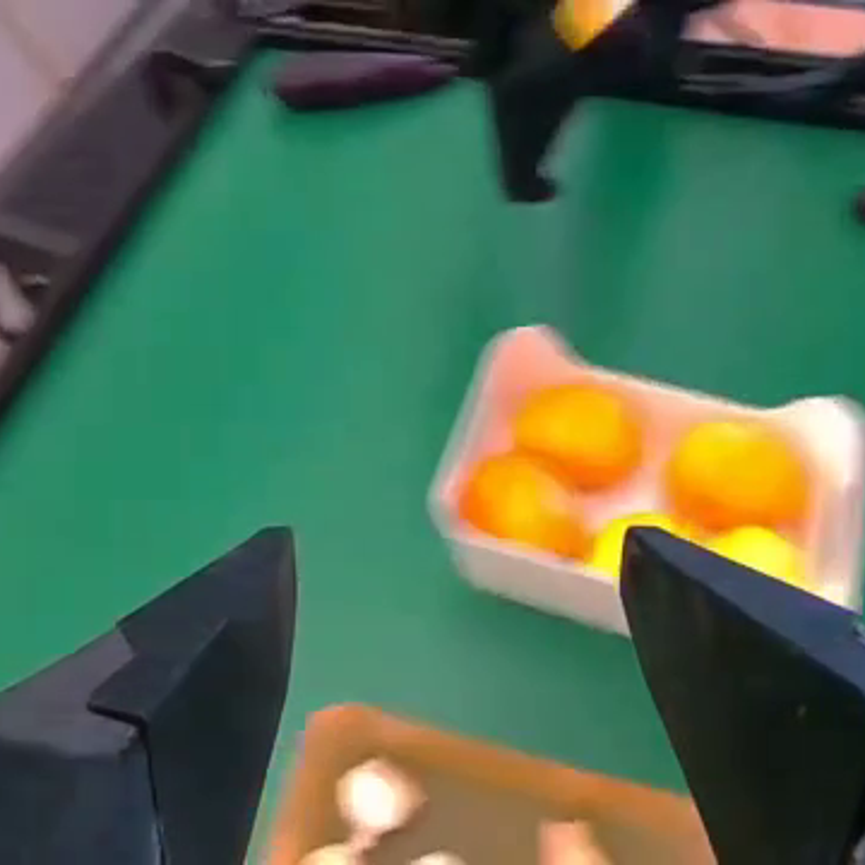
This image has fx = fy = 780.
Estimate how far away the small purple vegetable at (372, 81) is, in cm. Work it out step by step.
True size ~ 15.0 cm
Endpoints: (275, 81), (445, 81)
Size in pixels = 445 - 275 = 170 px
Depth = focal length * true size / size in pixels = 780 * 15.0 / 170 = 68.8 cm
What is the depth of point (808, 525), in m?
0.415
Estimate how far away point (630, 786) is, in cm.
36.3
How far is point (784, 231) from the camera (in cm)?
57.5
